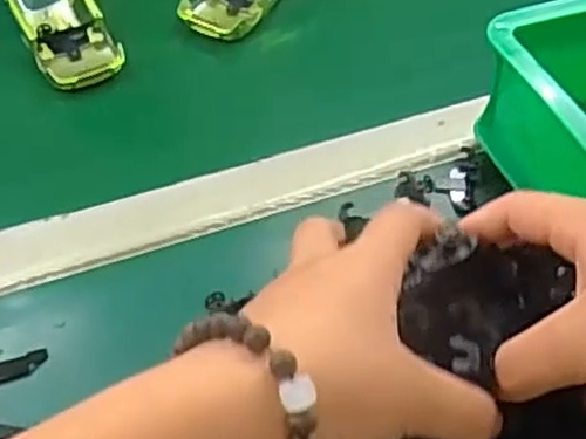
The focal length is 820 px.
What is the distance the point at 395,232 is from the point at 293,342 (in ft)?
0.232

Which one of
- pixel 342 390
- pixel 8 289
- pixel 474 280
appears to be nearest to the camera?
pixel 342 390

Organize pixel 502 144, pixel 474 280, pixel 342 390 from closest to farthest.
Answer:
pixel 342 390 < pixel 474 280 < pixel 502 144

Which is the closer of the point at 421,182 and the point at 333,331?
the point at 333,331

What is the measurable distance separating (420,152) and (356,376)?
0.244m

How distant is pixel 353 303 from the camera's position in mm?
275

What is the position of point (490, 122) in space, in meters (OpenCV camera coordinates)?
(0.115, -0.057, 0.475)

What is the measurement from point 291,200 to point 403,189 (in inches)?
2.52

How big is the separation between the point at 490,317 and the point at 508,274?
0.023m

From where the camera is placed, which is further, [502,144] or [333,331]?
[502,144]

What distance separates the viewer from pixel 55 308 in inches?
16.20

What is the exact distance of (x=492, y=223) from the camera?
1.046 feet

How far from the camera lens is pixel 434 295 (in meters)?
0.310

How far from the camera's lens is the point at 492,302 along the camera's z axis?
31.1cm

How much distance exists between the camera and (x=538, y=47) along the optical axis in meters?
0.480

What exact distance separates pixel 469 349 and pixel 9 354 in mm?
223

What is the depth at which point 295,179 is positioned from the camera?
1.554 ft

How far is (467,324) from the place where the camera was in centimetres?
30.3

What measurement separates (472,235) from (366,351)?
0.258ft

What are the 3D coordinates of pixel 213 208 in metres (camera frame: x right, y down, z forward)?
(-0.044, -0.006, 0.458)

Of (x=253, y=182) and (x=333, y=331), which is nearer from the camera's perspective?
(x=333, y=331)

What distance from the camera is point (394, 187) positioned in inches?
18.29

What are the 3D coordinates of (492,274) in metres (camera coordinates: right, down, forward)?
(0.077, 0.021, 0.318)
